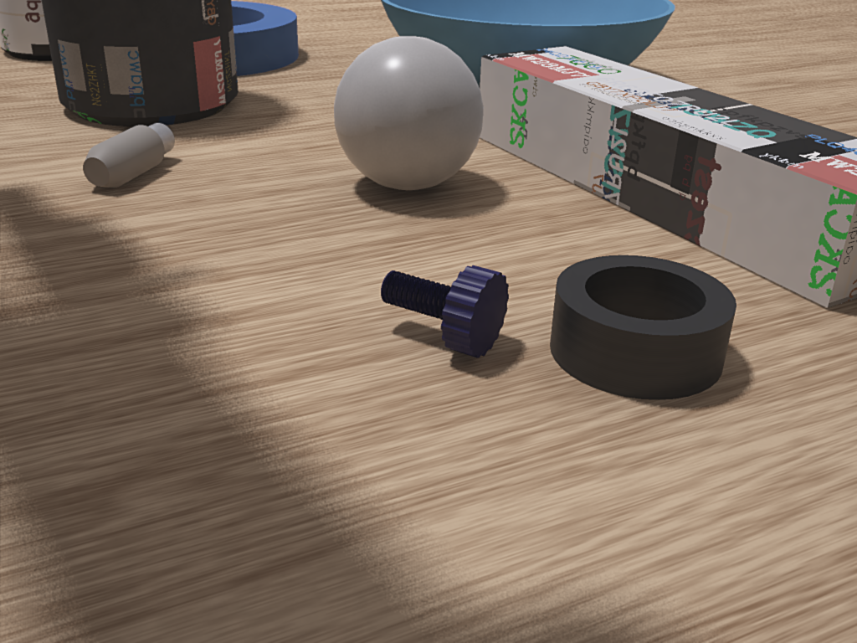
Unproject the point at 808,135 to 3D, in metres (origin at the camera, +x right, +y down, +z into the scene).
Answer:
(0.130, -0.064, 0.305)

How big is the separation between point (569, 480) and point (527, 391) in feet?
0.120

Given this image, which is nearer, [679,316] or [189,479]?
[189,479]

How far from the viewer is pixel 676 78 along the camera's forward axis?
1.757 feet

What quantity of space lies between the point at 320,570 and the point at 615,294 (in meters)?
0.126

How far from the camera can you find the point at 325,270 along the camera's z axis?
29.0 cm

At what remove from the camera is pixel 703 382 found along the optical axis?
0.230m

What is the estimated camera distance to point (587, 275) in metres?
0.248

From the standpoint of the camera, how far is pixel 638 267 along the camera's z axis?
9.99 inches

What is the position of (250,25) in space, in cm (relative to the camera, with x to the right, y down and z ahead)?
(-10.4, -17.3, 52.2)

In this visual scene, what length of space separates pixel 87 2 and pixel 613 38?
9.67 inches

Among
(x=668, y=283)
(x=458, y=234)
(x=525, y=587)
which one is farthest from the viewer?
(x=458, y=234)

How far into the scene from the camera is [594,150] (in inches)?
13.80

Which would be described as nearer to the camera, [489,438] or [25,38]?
[489,438]

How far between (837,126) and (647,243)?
0.201 m

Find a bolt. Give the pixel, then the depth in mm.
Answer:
(458, 306), 232 mm

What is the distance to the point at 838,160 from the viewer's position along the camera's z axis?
28.1cm

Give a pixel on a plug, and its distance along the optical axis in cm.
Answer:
(127, 155), 34.6 cm

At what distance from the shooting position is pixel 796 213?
276 millimetres
